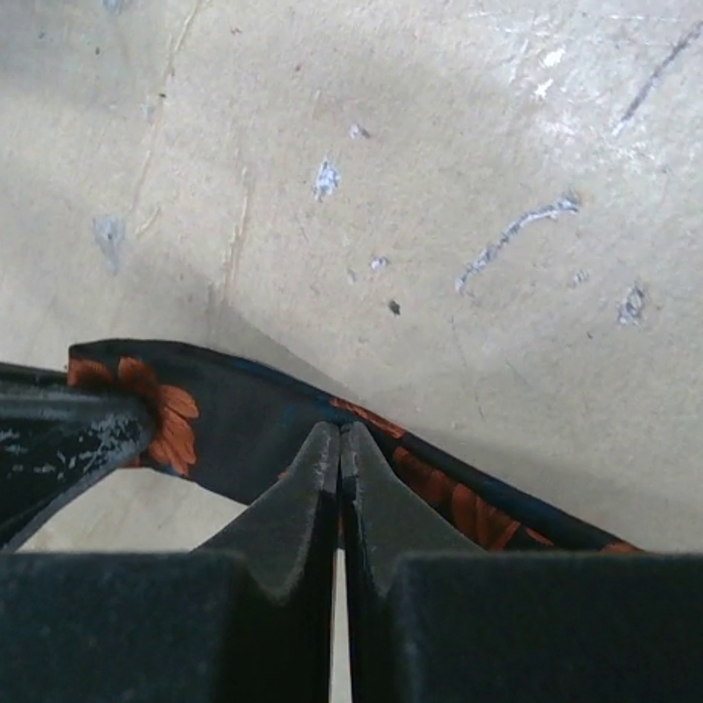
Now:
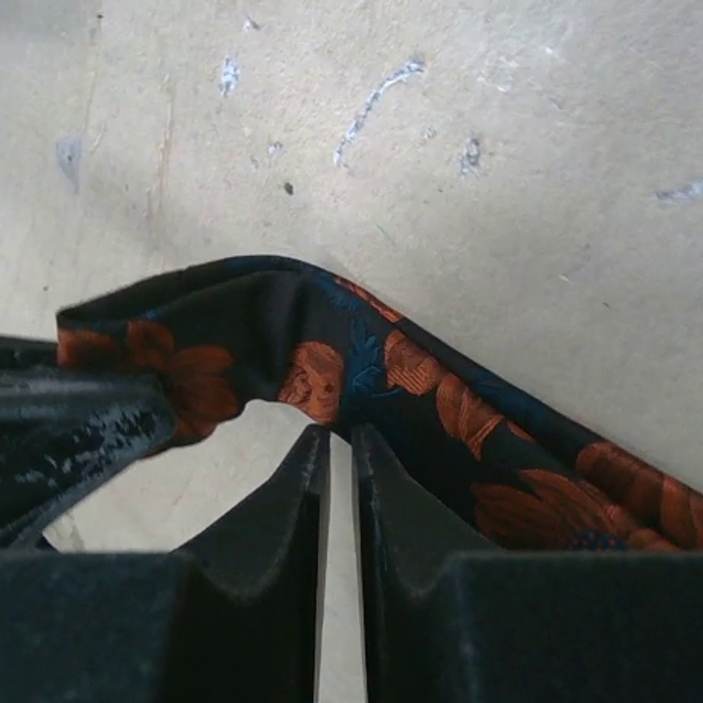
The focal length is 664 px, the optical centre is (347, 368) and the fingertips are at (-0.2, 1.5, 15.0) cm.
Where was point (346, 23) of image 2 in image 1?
[484, 147]
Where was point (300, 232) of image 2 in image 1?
[405, 354]
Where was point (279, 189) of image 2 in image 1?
[381, 307]
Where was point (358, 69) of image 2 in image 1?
[494, 197]
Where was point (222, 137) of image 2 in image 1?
[312, 243]
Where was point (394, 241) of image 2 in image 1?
[526, 380]
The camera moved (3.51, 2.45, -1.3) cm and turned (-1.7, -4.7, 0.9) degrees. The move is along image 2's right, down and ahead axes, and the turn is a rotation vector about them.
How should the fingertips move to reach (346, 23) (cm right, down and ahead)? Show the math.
Match in image 1: (484, 147)
Lens distortion: small
Corrected for the turn = (484, 147) rotated by (1.7, 4.7, -0.9) degrees = (540, 117)
Parallax in x = 540 − 346 = 194 px
Pixels from centre = 540 − 347 = 193 px
Depth = (focal length × move right − pixels from centre × move ahead) ÷ parallax = (664 × 3.51 − 193 × (-1.3)) ÷ 194 = (2330.64 − (-250.9)) ÷ 194 = 2581.54 ÷ 194 = 13.3 cm
Right of the camera = (x − centre x) × depth ÷ focal length = (346 − 347) × 13.3 ÷ 664 = 0.0 cm
Down from the camera = (y − centre y) × depth ÷ focal length = (23 − 368) × 13.3 ÷ 664 = -6.9 cm
Offset = (right, down, depth) − fingertips = (0.0, -6.9, 13.3) − (-0.2, 1.5, 15.0) = (0.2, -8.4, -1.7) cm
If I closed now, would that point be between the fingertips? no
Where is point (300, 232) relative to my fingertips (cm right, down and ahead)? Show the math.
Match in image 1: (405, 354)
Lens distortion: small
Corrected for the turn = (405, 354) rotated by (1.7, 4.7, -0.9) degrees = (460, 333)
Parallax in x = 460 − 300 = 160 px
Pixels from centre = 460 − 347 = 113 px
Depth = (focal length × move right − pixels from centre × move ahead) ÷ parallax = (664 × 3.51 − 113 × (-1.3)) ÷ 160 = (2330.64 − (-146.9)) ÷ 160 = 2477.54 ÷ 160 = 15.5 cm
Right of the camera = (x − centre x) × depth ÷ focal length = (300 − 347) × 15.5 ÷ 664 = -1.1 cm
Down from the camera = (y − centre y) × depth ÷ focal length = (232 − 368) × 15.5 ÷ 664 = -3.2 cm
Offset = (right, down, depth) − fingertips = (-1.1, -3.2, 15.5) − (-0.2, 1.5, 15.0) = (-0.9, -4.7, 0.5) cm
If I closed now, would that point be between the fingertips? no
